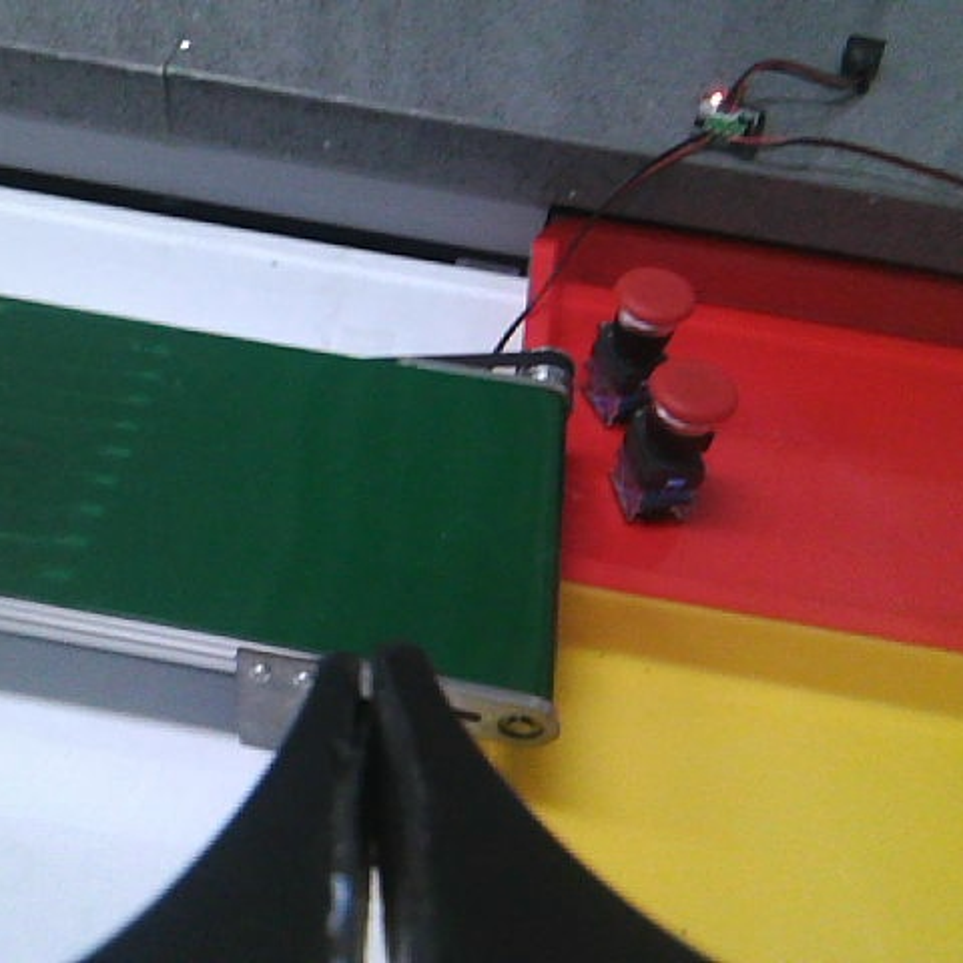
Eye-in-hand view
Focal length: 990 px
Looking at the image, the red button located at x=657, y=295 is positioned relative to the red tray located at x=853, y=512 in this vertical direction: up.
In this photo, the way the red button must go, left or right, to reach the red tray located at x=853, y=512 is right.
